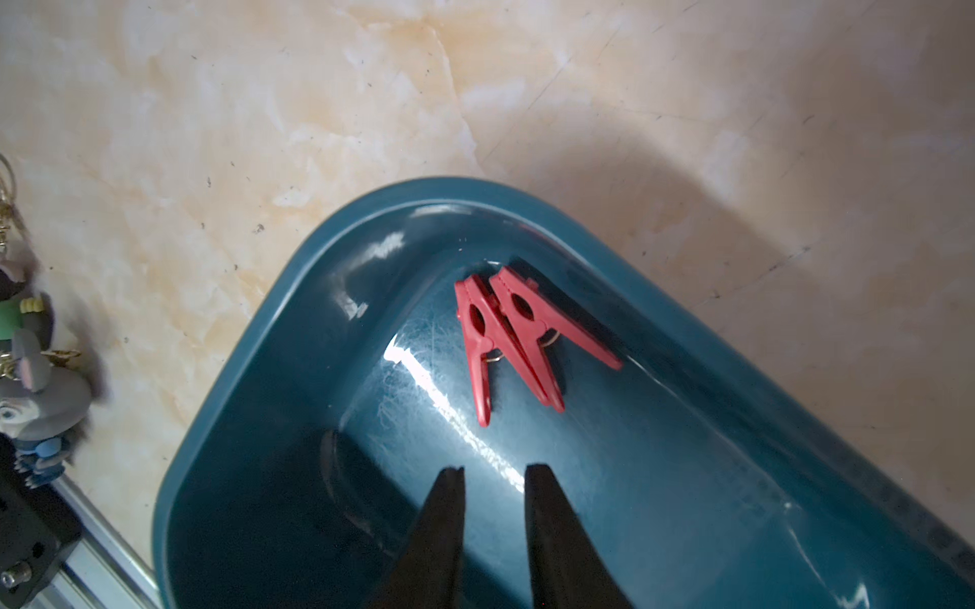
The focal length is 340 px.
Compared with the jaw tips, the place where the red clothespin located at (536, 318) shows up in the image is higher.
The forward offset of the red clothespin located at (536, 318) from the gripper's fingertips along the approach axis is 49 millimetres.
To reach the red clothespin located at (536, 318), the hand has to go right.
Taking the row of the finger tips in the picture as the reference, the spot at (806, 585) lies below it.
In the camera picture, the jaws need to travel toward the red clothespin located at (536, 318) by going up.
